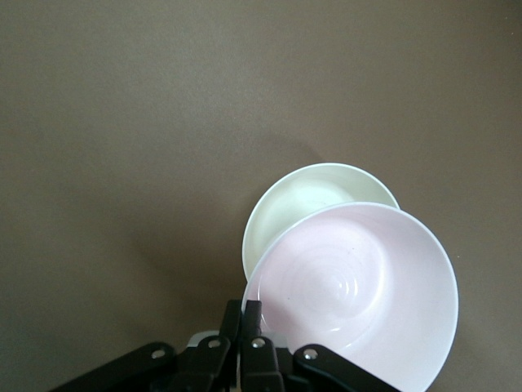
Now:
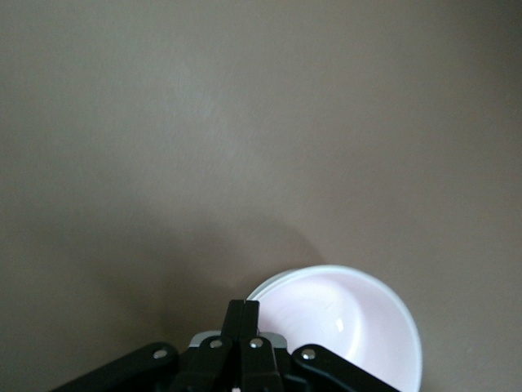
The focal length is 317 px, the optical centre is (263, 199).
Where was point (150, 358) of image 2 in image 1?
on the gripper
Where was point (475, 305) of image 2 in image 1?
[471, 211]
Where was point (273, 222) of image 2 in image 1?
[284, 134]
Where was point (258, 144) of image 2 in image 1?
[268, 62]
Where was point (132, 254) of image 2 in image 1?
[161, 163]
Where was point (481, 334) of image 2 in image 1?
[475, 238]
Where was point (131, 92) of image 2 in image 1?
[151, 15]
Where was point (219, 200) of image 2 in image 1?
[235, 114]
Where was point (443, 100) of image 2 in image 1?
[444, 14]
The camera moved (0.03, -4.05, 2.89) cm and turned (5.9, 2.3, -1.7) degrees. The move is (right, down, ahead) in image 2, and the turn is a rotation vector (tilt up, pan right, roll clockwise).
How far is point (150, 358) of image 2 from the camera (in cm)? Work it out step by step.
Match in image 1: it moves with the camera, so can't triangulate
Depth by eye ≈ 10.6 cm
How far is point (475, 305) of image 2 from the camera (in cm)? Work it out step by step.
Match in image 1: (471, 211)
Lens distortion: small
Without the rotation = (471, 211) rotated by (-5.9, -2.3, 1.7) degrees = (454, 249)
Parallax in y = 249 − 305 = -56 px
Pixels from centre = 249 − 199 = 50 px
Depth = (focal length × move down − pixels from centre × move ahead) ÷ parallax = (317 × (-4.05) − 50 × 2.89) ÷ (-56) = (-1283.85 − 144.5) ÷ (-56) = -1428.35 ÷ (-56) = 25.5 cm
